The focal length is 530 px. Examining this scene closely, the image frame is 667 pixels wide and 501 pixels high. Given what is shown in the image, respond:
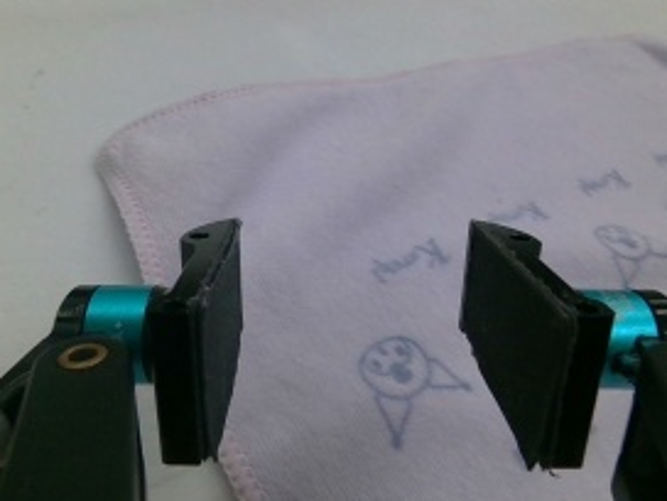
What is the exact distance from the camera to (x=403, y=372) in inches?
5.90

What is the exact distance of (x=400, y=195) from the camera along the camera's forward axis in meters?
0.19

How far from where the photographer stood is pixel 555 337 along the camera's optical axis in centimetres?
7.4

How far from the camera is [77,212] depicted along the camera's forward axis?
149mm

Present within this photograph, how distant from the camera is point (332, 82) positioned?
22.1 centimetres

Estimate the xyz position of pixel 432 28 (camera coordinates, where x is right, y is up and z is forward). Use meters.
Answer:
(0.050, 0.113, 0.271)

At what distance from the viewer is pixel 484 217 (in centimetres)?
19.7

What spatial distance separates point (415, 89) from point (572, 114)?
81 millimetres

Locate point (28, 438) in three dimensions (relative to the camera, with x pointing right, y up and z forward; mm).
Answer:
(-31, -19, 52)

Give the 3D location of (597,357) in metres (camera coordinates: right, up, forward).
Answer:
(0.034, -0.014, 0.072)

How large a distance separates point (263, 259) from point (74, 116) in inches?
3.19

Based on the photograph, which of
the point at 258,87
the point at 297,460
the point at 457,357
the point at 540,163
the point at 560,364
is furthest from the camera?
the point at 540,163

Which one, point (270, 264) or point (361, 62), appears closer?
point (270, 264)

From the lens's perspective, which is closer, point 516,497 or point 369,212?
point 516,497

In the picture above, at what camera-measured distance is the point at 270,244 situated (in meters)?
0.16

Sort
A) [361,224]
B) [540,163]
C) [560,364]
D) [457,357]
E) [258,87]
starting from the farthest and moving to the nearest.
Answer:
[540,163]
[258,87]
[361,224]
[457,357]
[560,364]

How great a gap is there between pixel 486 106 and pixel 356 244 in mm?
111

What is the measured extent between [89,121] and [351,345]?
0.11m

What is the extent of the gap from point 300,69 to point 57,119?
0.10 meters

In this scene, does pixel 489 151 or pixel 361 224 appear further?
pixel 489 151

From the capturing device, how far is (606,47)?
0.31 metres

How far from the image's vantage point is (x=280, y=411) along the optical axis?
0.437ft

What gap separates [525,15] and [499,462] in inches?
10.35
